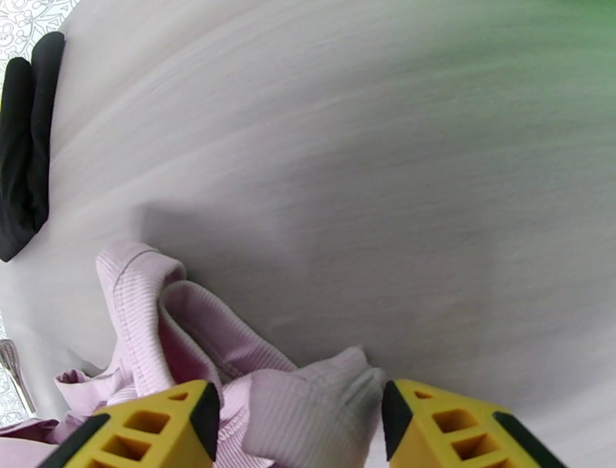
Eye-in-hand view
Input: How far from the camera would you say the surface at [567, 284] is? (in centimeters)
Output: 7.1 cm
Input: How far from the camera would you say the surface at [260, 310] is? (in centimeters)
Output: 11.6 cm
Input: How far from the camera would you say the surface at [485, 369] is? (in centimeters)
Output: 8.4 cm
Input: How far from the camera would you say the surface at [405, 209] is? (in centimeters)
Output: 9.2 cm
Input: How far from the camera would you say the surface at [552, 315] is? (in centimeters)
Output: 7.4 cm
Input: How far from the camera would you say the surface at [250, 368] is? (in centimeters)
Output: 11.4 cm
